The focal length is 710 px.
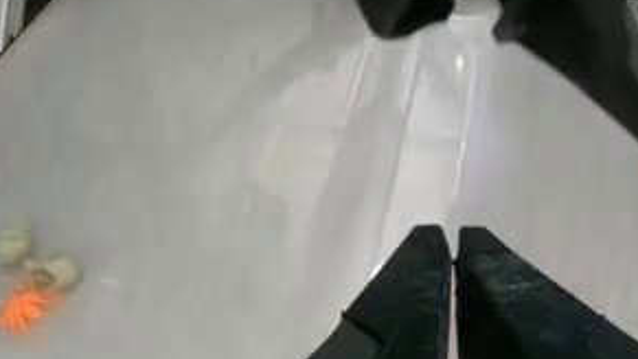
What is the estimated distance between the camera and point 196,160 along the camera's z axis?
38.2 cm

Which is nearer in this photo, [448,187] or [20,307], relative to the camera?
[20,307]

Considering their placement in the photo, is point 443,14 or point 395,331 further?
point 443,14

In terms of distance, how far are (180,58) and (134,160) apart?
92mm

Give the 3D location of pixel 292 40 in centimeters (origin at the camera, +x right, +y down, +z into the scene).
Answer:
(-1.5, -8.8, 45.3)

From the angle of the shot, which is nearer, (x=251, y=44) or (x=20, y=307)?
(x=20, y=307)

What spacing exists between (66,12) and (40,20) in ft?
0.059

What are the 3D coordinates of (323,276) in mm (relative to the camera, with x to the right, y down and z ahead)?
(3, 43, 321)

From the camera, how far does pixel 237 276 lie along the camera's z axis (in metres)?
0.326

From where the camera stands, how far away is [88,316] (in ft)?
1.048

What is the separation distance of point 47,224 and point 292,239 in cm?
12.0

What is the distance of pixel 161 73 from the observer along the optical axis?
0.440 m

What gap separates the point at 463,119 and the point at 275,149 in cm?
10.4

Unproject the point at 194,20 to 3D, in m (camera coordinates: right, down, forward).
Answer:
(-0.081, -0.105, 0.478)

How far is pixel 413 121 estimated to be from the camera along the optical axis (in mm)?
391

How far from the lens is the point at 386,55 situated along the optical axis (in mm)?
434

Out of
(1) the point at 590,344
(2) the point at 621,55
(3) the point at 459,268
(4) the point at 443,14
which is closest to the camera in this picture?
(1) the point at 590,344

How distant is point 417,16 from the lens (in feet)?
0.859

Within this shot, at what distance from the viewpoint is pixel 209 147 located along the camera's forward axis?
1.273ft

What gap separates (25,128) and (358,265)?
211mm

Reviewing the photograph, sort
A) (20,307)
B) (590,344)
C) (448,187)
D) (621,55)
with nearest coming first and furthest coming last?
1. (590,344)
2. (621,55)
3. (20,307)
4. (448,187)

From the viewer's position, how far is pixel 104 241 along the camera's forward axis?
1.141ft

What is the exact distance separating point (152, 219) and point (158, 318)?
0.058m
